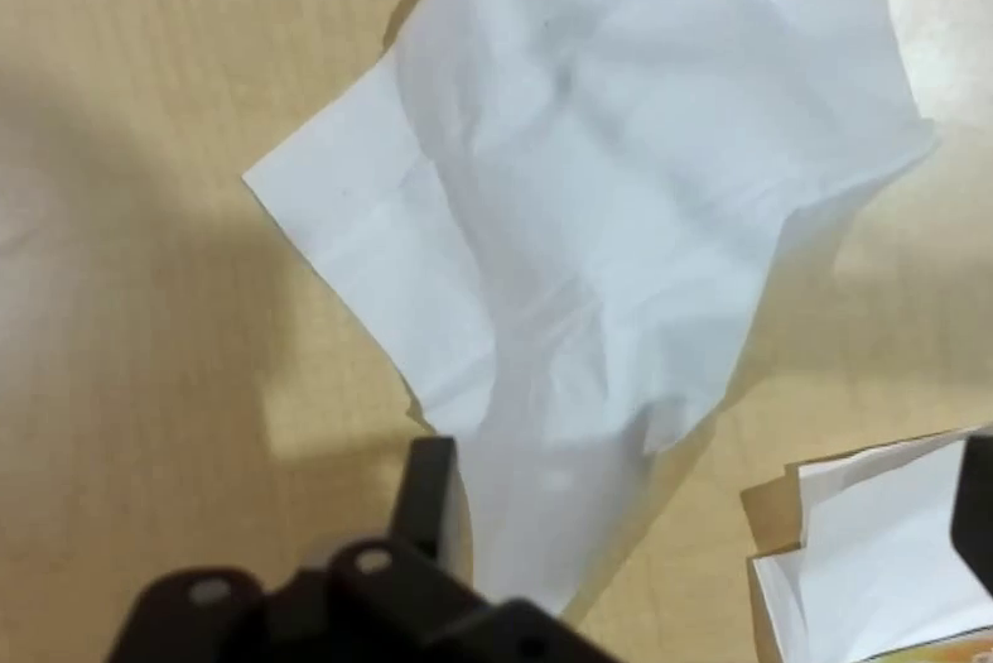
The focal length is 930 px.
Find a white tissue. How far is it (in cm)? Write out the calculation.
Pixel: (631, 104)
Endpoints: (414, 12), (744, 335)
Size in pixels = √((744 - 414)² + (335 - 12)²) = 462 px
Real size ≈ 11.5 cm
Distance = focal length × real size / size in pixels = 930 × 11.5 / 462 = 23.1 cm
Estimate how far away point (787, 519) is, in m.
0.286
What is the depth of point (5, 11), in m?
0.241
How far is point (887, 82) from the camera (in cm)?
25.9
